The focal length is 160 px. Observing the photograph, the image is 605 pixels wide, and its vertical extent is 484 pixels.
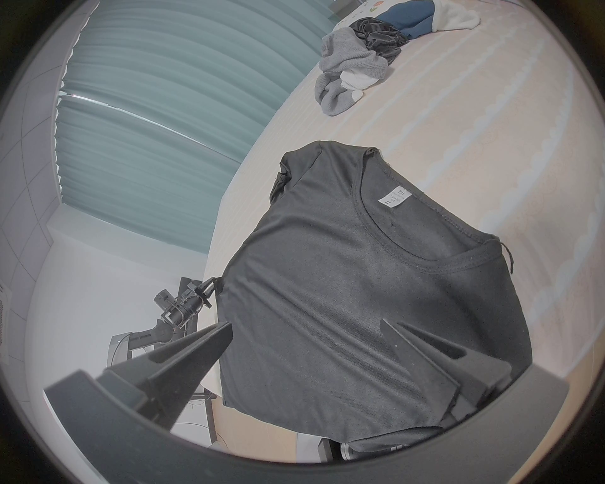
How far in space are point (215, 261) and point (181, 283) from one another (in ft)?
5.640

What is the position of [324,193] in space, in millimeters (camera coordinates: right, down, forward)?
(35, -77, 251)

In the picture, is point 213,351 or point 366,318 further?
point 366,318

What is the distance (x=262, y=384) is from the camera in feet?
0.749

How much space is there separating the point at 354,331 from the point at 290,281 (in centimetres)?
13.0

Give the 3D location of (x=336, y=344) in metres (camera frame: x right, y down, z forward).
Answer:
(0.038, 0.113, 0.161)

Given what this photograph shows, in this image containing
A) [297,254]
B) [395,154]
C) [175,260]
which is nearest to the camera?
[395,154]

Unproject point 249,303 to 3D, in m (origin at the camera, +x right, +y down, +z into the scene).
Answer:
(-0.119, 0.137, 0.344)

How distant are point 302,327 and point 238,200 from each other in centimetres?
72.5

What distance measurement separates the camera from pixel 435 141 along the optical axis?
13.4 cm

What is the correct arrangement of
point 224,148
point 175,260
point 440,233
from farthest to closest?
point 175,260
point 224,148
point 440,233

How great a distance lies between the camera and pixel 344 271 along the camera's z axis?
7.30 inches

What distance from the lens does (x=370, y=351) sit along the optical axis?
0.131m

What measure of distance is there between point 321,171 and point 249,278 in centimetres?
28.2

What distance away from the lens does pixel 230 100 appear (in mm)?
1033

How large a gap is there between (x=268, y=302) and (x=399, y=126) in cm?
35.1

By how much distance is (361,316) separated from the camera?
0.152 meters

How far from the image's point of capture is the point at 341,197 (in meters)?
0.219

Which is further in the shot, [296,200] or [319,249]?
[296,200]

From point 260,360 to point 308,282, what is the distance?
181 mm

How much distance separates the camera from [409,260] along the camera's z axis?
13.3 cm

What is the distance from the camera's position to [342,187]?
0.222 metres

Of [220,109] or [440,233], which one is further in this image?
[220,109]
